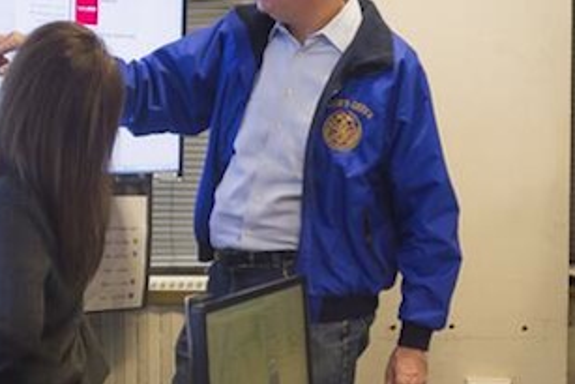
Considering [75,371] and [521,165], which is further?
[521,165]

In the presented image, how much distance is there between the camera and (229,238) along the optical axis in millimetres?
2496

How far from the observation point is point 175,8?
2.88m

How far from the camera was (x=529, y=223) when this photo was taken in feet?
9.85

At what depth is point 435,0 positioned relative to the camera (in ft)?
9.71

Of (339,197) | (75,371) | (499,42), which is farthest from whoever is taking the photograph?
(499,42)

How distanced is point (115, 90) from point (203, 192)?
22.1 inches

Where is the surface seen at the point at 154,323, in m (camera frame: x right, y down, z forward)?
(-0.37, 0.36, 3.10)

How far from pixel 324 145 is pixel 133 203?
654 millimetres

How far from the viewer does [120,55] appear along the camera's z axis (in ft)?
9.20

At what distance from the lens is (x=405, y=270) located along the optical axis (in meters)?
2.56

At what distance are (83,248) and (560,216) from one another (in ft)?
4.86

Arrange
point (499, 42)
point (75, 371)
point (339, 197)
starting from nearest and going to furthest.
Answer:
point (75, 371), point (339, 197), point (499, 42)

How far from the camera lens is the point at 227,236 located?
98.4 inches

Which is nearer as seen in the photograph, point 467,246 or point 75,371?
point 75,371

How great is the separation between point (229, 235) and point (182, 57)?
1.47 ft

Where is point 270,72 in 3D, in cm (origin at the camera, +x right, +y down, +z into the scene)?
(-4, -27, 252)

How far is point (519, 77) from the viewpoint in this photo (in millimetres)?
2974

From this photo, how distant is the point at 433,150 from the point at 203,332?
3.62 ft

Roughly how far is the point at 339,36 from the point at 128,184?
0.74m

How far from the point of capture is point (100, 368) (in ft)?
7.18

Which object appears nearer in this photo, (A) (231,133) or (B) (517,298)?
(A) (231,133)

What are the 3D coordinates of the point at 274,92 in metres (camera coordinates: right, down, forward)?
(-0.03, -0.22, 2.50)
